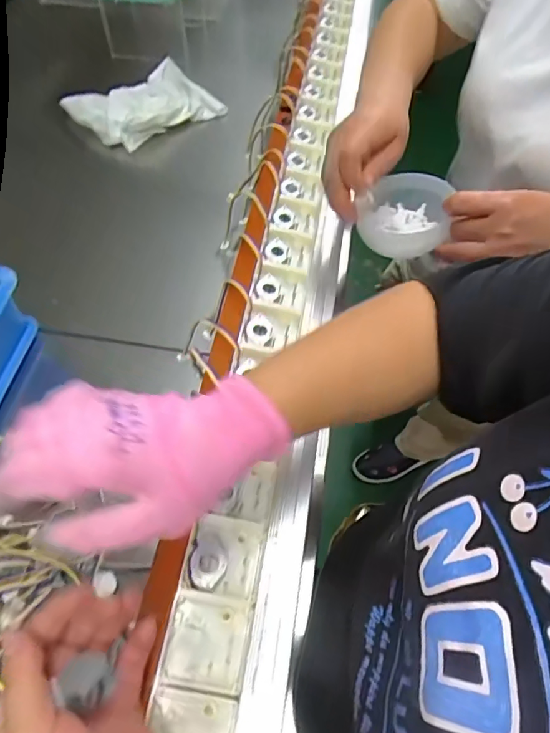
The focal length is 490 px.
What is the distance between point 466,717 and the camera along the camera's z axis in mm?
190

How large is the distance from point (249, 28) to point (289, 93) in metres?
0.814

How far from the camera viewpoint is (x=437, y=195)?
1.617ft

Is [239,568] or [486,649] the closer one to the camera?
[486,649]

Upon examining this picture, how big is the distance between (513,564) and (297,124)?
1.835 feet

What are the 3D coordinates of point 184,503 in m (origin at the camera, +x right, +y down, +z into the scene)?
(-0.045, 0.068, 0.245)

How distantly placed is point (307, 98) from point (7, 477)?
60.3cm

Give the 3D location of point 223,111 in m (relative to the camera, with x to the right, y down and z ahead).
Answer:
(-0.091, -0.451, 0.868)

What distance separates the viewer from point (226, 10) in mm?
1249

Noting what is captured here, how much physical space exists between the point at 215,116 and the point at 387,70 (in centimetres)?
43.8

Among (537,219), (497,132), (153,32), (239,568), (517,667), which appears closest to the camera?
(517,667)

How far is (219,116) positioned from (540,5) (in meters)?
0.538

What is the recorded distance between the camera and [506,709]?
0.182 metres

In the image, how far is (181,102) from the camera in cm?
86.1

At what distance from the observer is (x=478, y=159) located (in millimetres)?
521

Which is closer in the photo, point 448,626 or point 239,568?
point 448,626

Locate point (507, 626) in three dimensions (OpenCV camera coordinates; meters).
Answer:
(0.091, 0.102, 0.193)

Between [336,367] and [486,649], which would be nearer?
[486,649]

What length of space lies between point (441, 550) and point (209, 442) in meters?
0.125

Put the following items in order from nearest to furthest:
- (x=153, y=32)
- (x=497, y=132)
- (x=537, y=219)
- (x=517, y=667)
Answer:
1. (x=517, y=667)
2. (x=537, y=219)
3. (x=497, y=132)
4. (x=153, y=32)

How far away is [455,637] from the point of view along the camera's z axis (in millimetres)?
207

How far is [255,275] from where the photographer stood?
46.5 centimetres

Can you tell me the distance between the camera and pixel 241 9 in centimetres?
123.6
